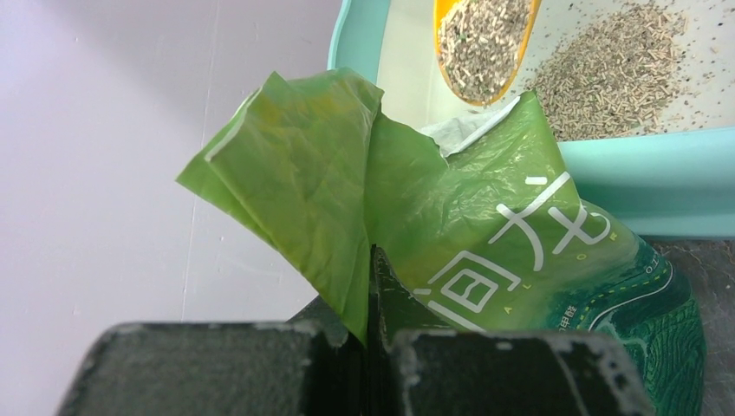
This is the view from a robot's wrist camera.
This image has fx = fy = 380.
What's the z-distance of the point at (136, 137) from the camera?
The camera is 480 mm from the point at (136, 137).
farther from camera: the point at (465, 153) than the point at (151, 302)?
No
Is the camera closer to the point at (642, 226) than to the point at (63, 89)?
Yes
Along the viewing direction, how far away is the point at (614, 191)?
Depth: 181 mm.
